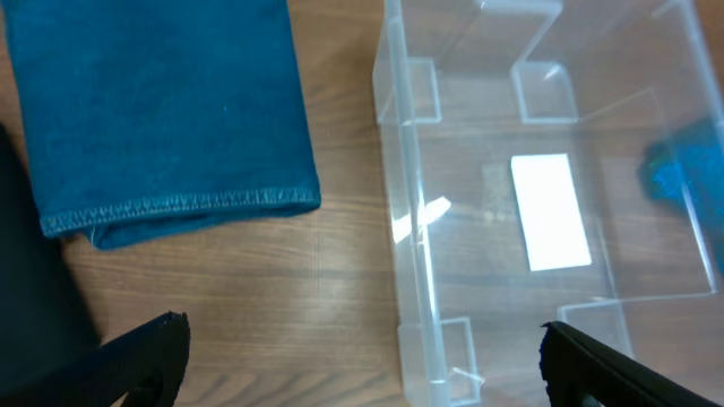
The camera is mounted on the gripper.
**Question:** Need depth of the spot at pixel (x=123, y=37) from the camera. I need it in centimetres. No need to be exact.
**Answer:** 31 centimetres.

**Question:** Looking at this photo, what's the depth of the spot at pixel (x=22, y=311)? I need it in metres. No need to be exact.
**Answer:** 0.26 metres.

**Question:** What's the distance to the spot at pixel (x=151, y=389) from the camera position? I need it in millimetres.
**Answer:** 83 millimetres.

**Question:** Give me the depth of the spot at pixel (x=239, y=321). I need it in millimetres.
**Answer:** 323 millimetres.

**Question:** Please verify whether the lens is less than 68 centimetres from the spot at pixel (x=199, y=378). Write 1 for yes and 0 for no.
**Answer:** 1

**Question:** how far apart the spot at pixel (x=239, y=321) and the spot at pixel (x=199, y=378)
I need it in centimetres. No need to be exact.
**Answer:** 5 centimetres.

